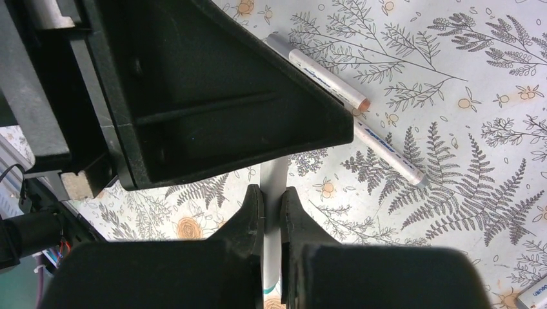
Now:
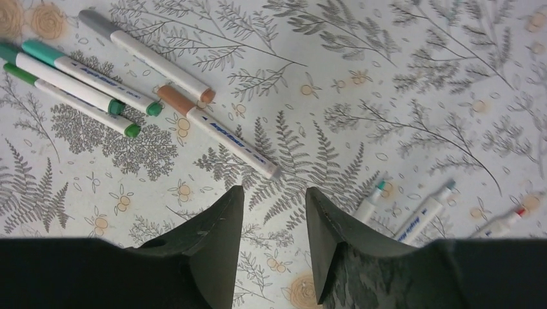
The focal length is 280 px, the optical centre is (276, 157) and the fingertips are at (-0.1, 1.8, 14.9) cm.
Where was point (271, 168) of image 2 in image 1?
[420, 175]
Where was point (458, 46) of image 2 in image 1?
out of view
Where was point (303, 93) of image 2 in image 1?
[460, 106]
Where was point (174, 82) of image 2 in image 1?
[336, 91]
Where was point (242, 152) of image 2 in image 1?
[392, 157]
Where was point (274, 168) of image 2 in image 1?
[422, 176]
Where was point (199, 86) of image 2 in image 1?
[358, 96]
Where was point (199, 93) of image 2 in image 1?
[359, 101]
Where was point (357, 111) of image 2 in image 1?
[522, 126]
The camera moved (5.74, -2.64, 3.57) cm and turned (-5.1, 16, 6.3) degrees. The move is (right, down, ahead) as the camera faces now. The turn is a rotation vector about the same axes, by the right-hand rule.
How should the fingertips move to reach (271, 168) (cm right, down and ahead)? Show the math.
Match in image 1: (420, 175)
Lens distortion: small
Without the rotation = (420, 175) rotated by (5.1, -16, -6.3) degrees = (331, 139)
Shift in x = 331 - 271 = 60 px
Pixels from centre = 331 - 276 = 55 px
Depth = (focal length * move right - pixels from centre * move ahead) / shift = (280 * 5.74 - 55 * 3.57) / 60 = (1607.2 - 196.35) / 60 = 1410.85 / 60 = 23.5 cm
Right of the camera = (x - centre x) * depth / focal length = (271 - 276) * 23.5 / 280 = -0.4 cm
Down from the camera = (y - centre y) * depth / focal length = (168 - 157) * 23.5 / 280 = 0.9 cm
Offset = (right, down, depth) - fingertips = (-0.4, 0.9, 23.5) - (-0.1, 1.8, 14.9) = (-0.3, -0.9, 8.6) cm
Between the fingers? no
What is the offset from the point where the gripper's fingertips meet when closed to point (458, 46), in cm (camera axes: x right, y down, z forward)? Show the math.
Match in image 1: out of view, so can't triangulate
Depth by eye: about 20.9 cm
Right of the camera: about 13.8 cm
Down from the camera: about -8.5 cm
Offset = (right, down, depth) - fingertips = (13.8, -8.5, 20.9) - (-0.1, 1.8, 14.9) = (13.9, -10.3, 6.0) cm
Between the fingers? no
